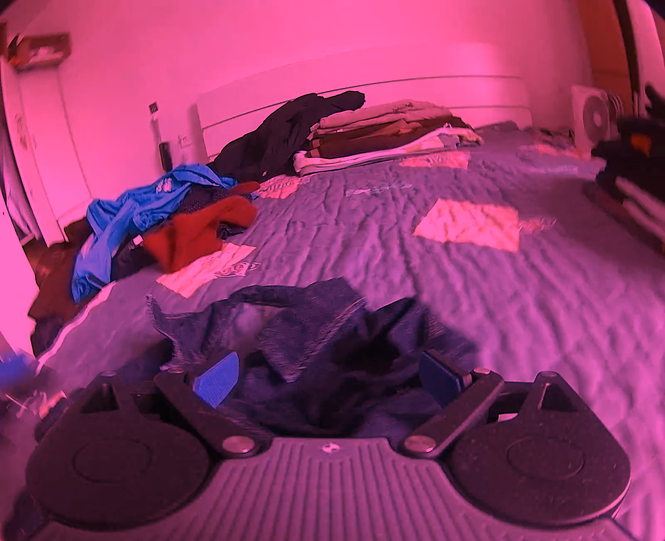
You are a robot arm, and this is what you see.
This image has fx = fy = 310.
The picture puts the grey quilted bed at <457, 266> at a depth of 40.1 centimetres.
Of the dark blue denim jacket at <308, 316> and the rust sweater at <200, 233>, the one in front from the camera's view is the dark blue denim jacket.
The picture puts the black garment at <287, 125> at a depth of 99.6 centimetres.
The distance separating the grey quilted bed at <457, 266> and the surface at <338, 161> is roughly 73.0 centimetres.
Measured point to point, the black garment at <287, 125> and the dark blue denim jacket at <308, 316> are 92.7 centimetres apart.
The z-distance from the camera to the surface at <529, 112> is 114.2 centimetres.
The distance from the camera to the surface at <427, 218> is 55.1 centimetres.
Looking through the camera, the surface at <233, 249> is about 62.3 centimetres away.
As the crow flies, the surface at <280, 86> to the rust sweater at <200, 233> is 101.2 centimetres.
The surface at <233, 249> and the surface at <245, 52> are 124.2 centimetres apart.
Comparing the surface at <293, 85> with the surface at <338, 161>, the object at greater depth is the surface at <293, 85>.
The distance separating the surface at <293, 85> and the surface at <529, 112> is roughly 117.3 centimetres.
